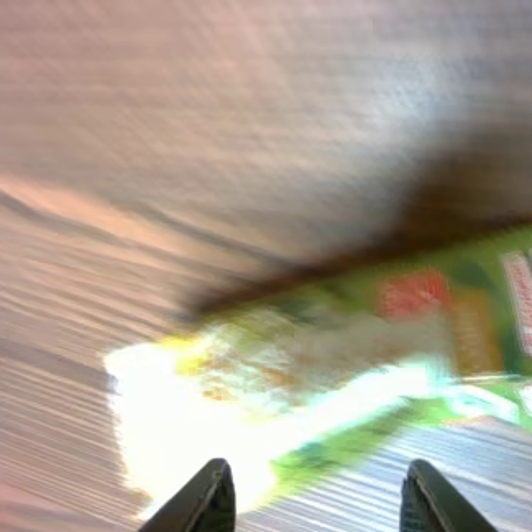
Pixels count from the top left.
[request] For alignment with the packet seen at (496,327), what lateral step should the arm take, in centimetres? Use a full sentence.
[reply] Relative to the jaws, the side-to-side position of the packet seen at (496,327) is 4.3 centimetres to the right.
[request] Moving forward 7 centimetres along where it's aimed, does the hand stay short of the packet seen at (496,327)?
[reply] No
